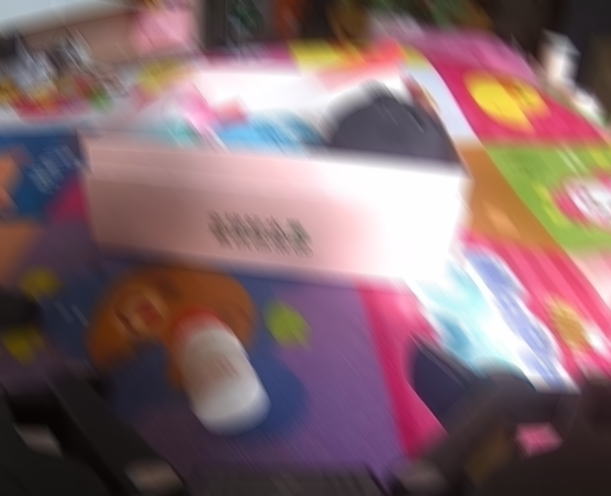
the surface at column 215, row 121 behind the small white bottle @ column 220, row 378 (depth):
0.182 m
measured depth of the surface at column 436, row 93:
0.543 m
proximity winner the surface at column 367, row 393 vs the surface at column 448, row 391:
The surface at column 448, row 391
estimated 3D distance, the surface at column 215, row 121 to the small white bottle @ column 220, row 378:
0.232 m
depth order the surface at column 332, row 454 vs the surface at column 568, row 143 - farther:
The surface at column 568, row 143
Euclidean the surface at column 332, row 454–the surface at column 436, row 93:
0.503 m
